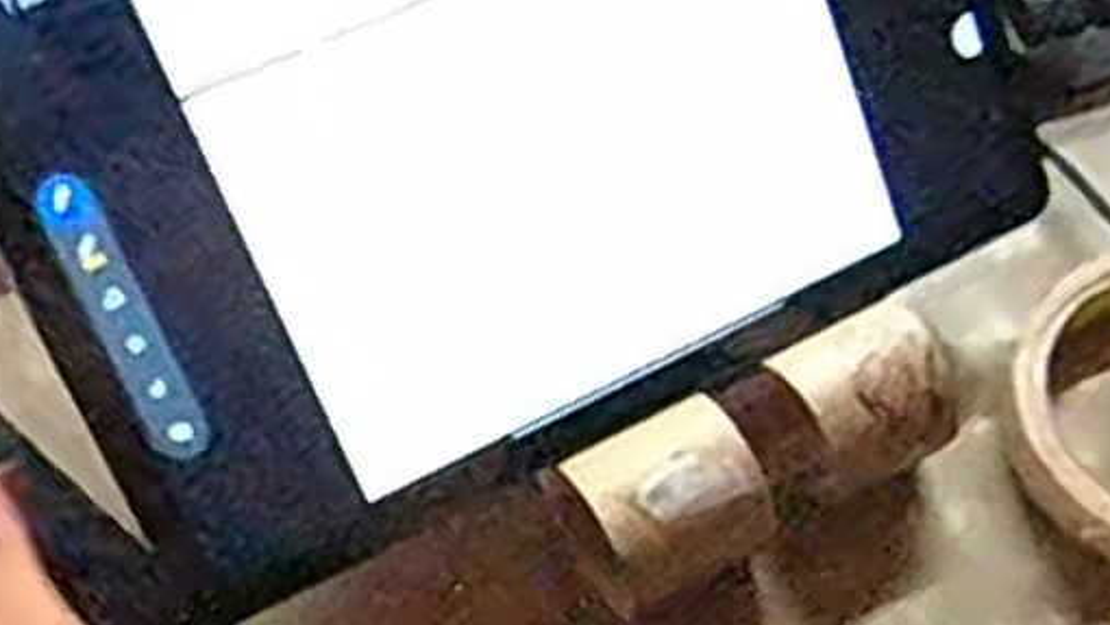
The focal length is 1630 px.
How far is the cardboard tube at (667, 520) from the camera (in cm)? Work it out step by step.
Edge pixels: (587, 572), (768, 481)
Actual span ≈ 5.2 cm
Span in the image = sqrt((768 - 587)^2 + (572 - 481)^2) = 203 px
Distance from the camera = focal length * actual span / span in the image = 1630 * 5.2 / 203 = 41.8 cm
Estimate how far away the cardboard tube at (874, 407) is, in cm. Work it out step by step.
Edge pixels: (814, 427), (950, 358)
Actual span ≈ 4.0 cm
Span in the image = sqrt((950 - 814)^2 + (427 - 358)^2) = 153 px
Distance from the camera = focal length * actual span / span in the image = 1630 * 4.0 / 153 = 42.6 cm
